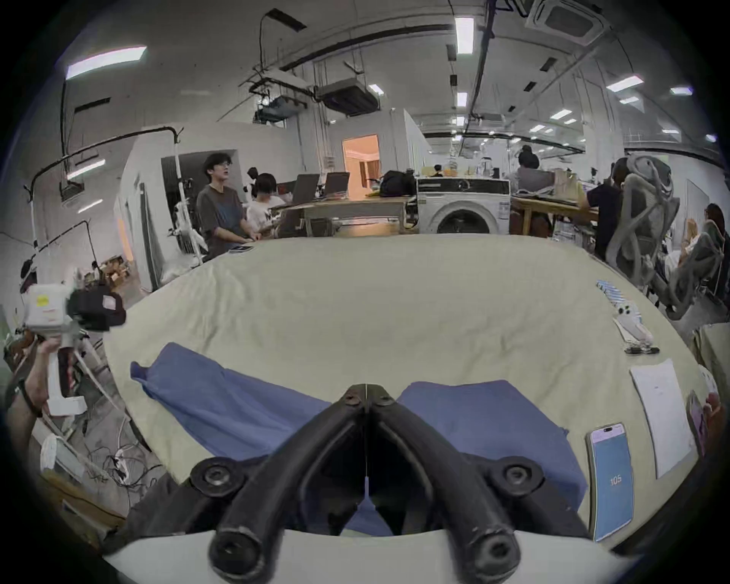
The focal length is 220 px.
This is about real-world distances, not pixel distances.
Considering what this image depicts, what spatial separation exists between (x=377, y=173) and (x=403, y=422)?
610.5cm

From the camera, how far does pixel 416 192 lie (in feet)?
3.97

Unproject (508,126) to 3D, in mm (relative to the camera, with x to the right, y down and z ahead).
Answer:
(4381, -5041, 4298)

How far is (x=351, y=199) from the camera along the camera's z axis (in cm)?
128.6

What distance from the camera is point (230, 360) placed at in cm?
32.3

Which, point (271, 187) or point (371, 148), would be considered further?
point (371, 148)

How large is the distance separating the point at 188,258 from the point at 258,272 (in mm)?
3354

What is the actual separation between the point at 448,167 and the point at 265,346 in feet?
4.81

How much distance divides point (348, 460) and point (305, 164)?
6.34 metres

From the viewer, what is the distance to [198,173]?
10.529ft

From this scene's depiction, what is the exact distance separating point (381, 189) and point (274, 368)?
1242mm

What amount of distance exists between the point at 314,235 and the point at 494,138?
6683mm

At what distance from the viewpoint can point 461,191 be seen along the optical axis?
1106 millimetres

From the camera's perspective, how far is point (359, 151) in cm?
503.9

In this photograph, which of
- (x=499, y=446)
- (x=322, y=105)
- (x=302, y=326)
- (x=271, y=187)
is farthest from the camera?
(x=322, y=105)

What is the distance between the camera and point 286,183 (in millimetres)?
4784

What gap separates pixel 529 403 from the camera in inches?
7.21

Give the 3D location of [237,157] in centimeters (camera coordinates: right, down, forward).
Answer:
(-285.1, -302.4, 368.6)

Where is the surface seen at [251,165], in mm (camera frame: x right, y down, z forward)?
(-2644, -2946, 4015)

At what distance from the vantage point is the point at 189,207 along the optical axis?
2176 mm

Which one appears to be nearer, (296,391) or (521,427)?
(521,427)

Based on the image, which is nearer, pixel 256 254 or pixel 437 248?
pixel 437 248

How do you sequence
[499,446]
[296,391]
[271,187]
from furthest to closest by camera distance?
1. [271,187]
2. [296,391]
3. [499,446]
